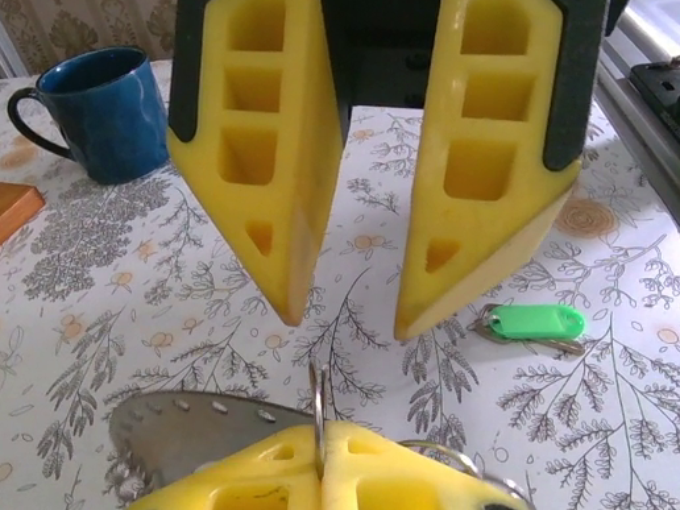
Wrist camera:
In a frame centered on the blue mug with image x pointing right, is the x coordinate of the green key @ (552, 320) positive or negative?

Positive

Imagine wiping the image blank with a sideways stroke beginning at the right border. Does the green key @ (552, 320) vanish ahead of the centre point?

Yes

